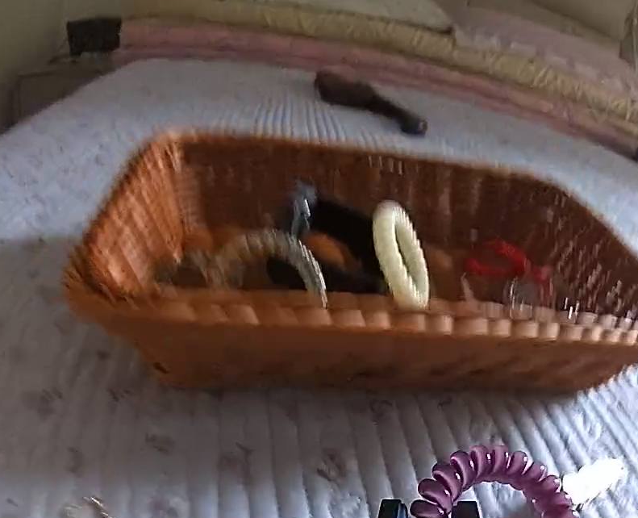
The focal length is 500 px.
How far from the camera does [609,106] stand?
1.142 meters

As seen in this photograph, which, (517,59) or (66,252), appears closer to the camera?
(66,252)

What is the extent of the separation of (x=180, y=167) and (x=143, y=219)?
0.075m

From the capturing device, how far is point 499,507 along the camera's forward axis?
0.545 feet

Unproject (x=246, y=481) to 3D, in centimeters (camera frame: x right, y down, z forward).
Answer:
(-2.9, 7.9, 16.9)

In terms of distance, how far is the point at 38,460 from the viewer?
0.161 metres

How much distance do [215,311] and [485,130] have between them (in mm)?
784

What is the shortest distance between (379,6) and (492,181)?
93.8cm

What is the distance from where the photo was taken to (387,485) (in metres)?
0.173

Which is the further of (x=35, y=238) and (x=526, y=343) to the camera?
(x=35, y=238)

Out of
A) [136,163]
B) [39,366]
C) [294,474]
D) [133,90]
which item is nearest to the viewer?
[294,474]

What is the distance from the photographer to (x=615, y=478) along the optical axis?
18.3 centimetres

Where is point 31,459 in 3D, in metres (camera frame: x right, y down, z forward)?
(-0.117, 0.067, 0.161)

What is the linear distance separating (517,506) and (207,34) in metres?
1.095

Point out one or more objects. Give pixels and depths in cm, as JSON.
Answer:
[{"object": "wicker basket", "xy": [380, 323], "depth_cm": 16.2}]

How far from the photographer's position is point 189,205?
304 mm

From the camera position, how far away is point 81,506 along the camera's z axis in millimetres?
148

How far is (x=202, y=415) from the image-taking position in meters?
0.194
